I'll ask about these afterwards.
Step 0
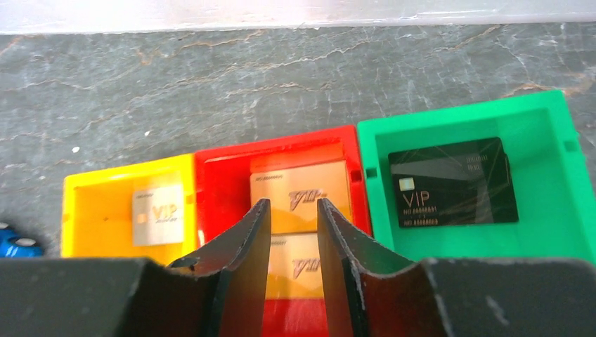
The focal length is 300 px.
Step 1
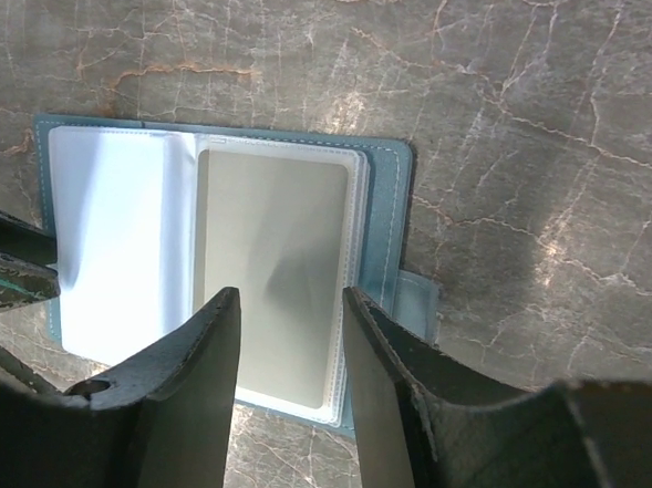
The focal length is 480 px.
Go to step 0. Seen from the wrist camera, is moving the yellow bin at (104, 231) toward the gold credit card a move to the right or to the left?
Right

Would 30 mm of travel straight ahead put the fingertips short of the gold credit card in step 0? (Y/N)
Y

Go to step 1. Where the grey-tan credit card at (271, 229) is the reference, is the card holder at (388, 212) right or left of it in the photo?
Right

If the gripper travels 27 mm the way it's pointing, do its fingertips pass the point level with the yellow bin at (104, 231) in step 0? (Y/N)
N

